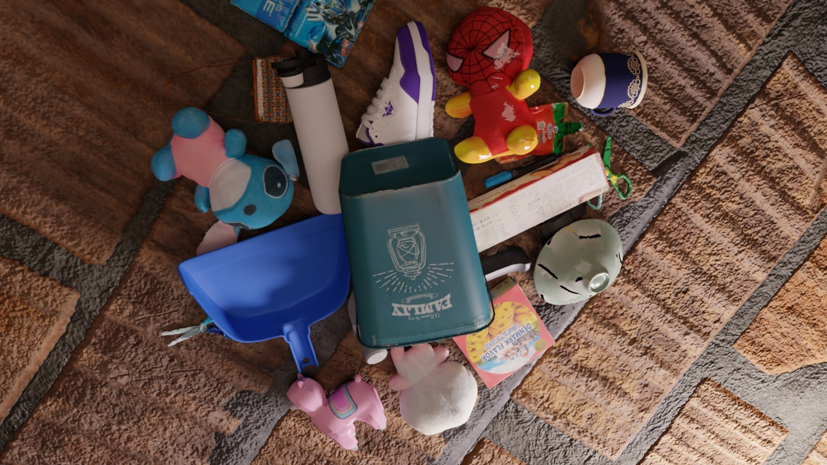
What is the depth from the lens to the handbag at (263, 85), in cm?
77.5
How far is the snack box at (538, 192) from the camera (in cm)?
95.1
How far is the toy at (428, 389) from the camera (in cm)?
99.5
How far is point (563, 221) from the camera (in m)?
0.964
